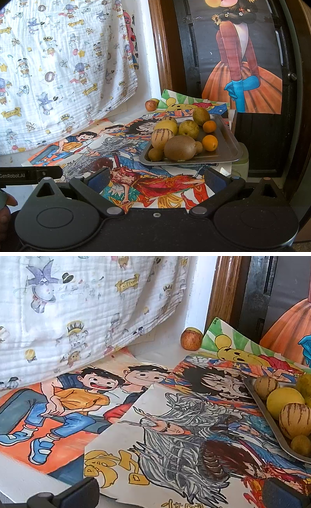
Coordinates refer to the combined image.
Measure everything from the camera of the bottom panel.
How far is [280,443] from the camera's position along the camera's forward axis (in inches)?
10.85

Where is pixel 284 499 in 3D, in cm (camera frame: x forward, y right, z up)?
(9.7, 5.8, -5.2)

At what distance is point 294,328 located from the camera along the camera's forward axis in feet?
2.92

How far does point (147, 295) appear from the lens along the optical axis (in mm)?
525

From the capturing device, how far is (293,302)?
86.3 centimetres

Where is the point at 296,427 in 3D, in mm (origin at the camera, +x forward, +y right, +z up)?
(291, 180, -54)

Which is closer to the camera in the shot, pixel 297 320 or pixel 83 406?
pixel 83 406

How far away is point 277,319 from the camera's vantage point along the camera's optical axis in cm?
90.3

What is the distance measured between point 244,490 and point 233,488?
1.1cm

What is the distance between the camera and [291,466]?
0.25 m

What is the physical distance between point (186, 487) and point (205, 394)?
0.800ft

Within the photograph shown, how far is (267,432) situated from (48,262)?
13.97 inches

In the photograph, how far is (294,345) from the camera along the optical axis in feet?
2.98

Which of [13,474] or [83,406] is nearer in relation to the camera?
[13,474]

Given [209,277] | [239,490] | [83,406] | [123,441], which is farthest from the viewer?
[209,277]

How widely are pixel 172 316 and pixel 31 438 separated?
0.57 m

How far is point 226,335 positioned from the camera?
0.77 m

